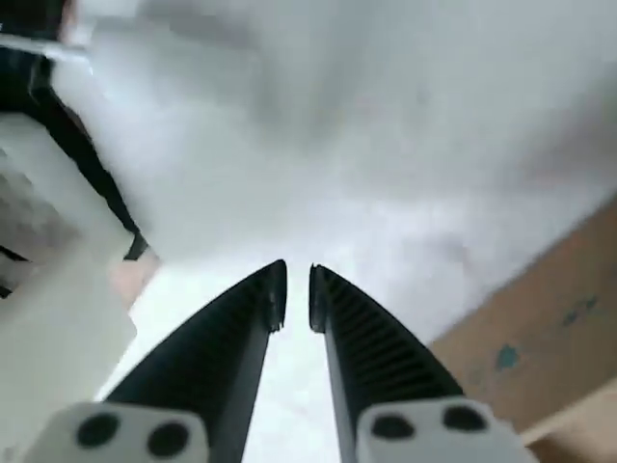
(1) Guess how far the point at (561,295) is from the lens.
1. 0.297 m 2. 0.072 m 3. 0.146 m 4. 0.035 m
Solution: 3
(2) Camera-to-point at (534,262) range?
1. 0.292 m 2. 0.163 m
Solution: 2
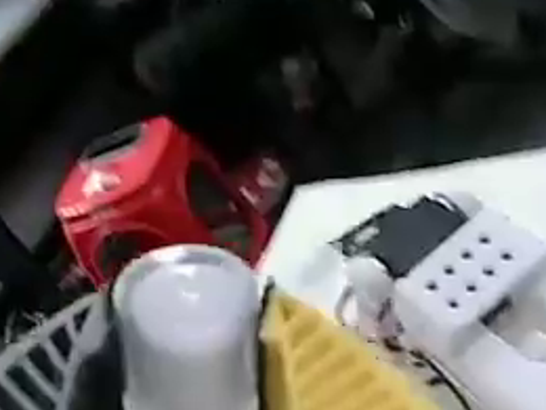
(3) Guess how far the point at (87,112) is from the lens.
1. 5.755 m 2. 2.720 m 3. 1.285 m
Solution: 2
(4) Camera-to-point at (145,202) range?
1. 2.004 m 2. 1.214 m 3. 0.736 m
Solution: 1
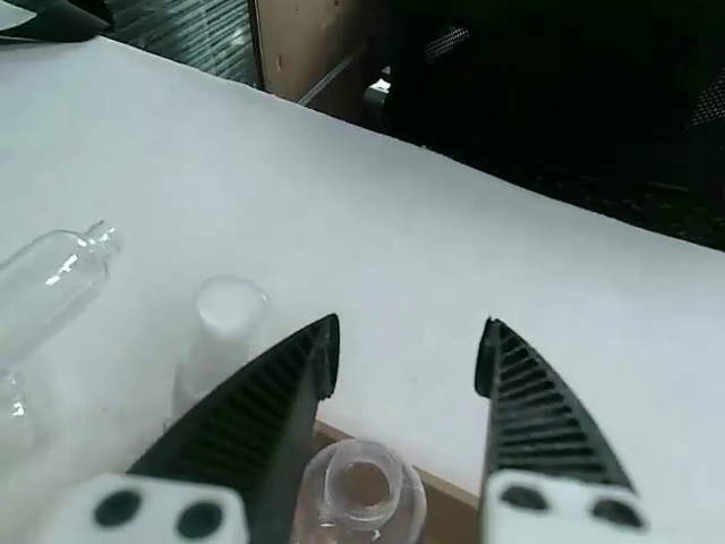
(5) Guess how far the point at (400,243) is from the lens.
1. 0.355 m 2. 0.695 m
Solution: 1
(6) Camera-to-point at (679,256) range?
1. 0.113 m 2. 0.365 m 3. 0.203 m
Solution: 2
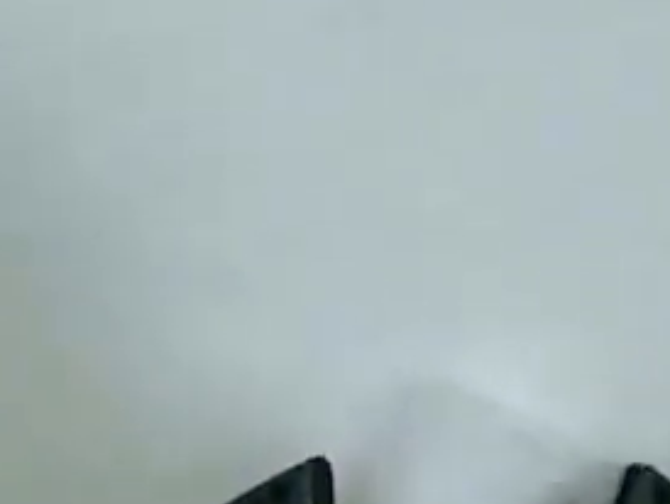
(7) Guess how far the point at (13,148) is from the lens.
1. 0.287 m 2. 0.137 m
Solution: 2
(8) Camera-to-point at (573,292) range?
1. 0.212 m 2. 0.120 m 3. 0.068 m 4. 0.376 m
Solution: 2
